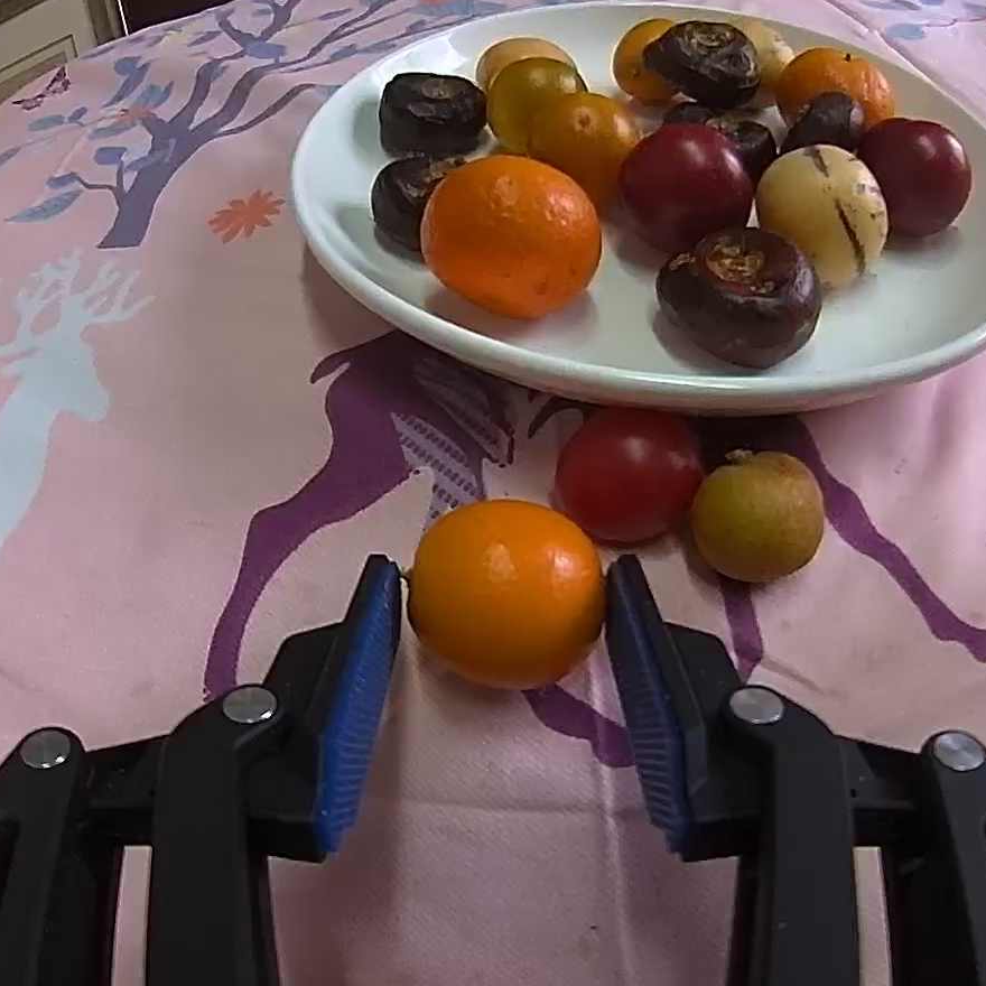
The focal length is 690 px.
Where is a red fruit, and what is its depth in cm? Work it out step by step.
Location: (628, 471)
Edge pixels: (555, 466), (697, 490)
Apparent size = sqrt((697 - 555)^2 + (490 - 466)^2) = 144 px
True size: about 3.1 cm
Distance = focal length * true size / apparent size = 690 * 3.1 / 144 = 14.9 cm
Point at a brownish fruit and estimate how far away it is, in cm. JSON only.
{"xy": [755, 513], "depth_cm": 12.8}
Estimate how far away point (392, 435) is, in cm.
17.4
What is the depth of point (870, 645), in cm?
12.5
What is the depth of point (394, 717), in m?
0.129
